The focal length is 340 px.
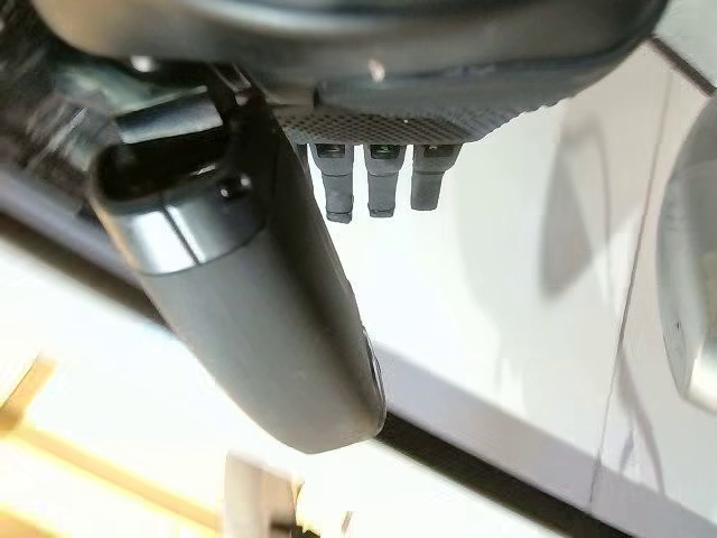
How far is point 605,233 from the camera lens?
1.418 feet

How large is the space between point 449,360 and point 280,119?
28.9 centimetres

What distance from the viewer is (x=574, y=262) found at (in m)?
0.404

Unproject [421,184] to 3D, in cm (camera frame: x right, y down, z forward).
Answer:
(2.9, -4.5, 15.7)

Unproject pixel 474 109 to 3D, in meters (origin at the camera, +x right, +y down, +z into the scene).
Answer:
(0.021, -0.031, 0.061)

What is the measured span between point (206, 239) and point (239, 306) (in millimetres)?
12

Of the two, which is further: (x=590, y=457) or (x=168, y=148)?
(x=590, y=457)

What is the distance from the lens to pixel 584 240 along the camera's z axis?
41.9 centimetres

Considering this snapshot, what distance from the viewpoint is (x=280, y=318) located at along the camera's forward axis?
5.7 cm

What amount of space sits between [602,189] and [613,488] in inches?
14.01

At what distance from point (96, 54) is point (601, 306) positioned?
47.2cm

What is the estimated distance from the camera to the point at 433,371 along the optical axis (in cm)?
30.7

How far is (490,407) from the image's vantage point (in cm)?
30.9

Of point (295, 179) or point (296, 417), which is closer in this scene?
point (295, 179)

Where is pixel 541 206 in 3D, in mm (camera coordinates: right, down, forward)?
(226, -92, 420)

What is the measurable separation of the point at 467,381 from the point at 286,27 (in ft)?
1.043

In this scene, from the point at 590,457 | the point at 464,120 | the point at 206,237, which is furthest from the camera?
the point at 590,457

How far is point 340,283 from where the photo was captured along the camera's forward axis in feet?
0.222

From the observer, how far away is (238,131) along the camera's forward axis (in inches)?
1.89

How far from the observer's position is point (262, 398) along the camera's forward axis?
0.069 meters

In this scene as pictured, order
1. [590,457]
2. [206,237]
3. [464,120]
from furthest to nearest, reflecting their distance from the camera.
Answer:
1. [590,457]
2. [464,120]
3. [206,237]

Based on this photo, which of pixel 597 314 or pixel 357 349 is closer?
pixel 357 349

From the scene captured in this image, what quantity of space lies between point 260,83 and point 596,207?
1.682ft
